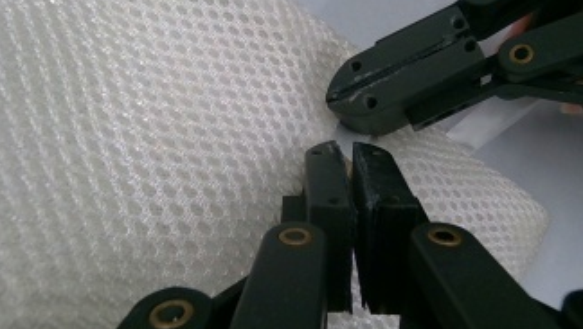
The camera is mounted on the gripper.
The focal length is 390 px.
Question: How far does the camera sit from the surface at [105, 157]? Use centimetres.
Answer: Estimated at 9.3 cm.

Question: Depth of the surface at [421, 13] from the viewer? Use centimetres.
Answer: Approximately 16.0 cm.

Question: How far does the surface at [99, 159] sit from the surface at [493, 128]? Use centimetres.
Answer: That's roughly 12.3 cm.

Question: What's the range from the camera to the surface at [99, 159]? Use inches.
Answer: Estimated at 3.7 in.

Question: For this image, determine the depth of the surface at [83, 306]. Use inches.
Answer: Depth: 3.3 in.

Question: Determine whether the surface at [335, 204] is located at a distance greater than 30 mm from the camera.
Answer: Yes

